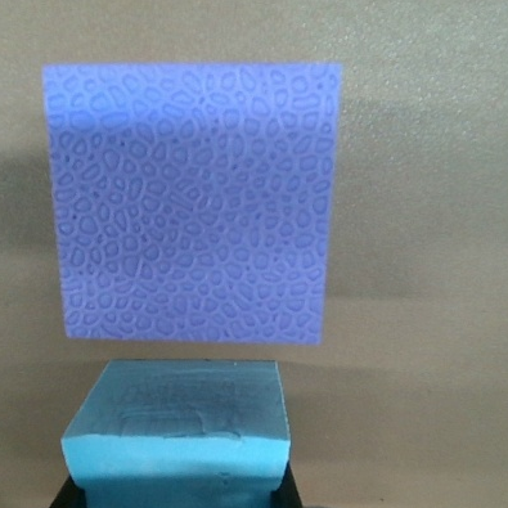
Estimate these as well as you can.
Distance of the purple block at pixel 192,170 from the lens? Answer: About 5.8 in
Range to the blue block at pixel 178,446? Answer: About 5.4 in
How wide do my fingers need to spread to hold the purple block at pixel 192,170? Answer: About 3.3 in
